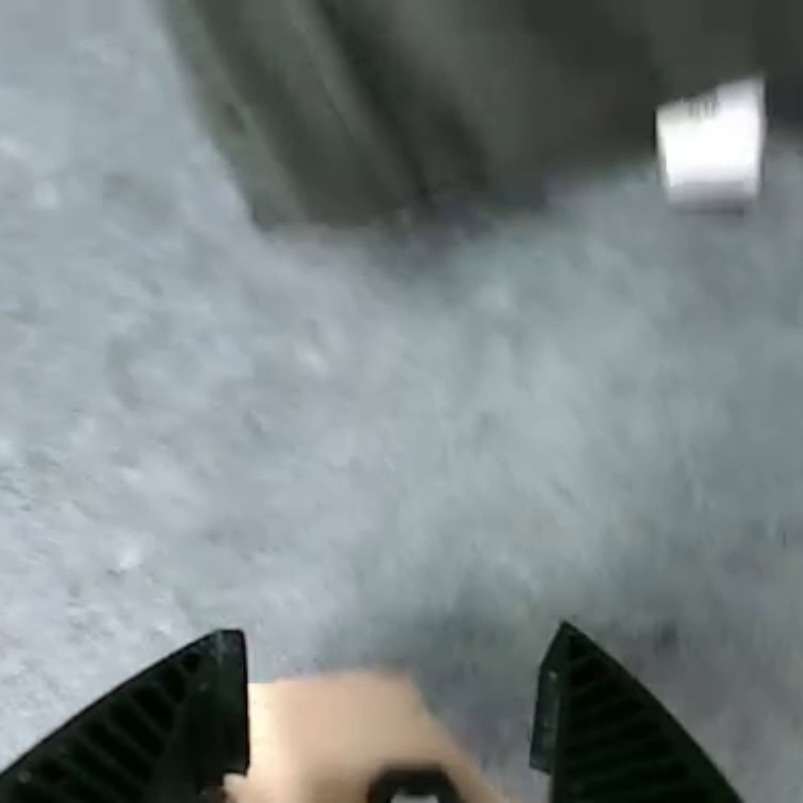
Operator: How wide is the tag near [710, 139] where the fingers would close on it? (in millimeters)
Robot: about 18 millimeters
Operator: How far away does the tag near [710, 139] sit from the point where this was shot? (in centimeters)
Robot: about 15.8 centimeters
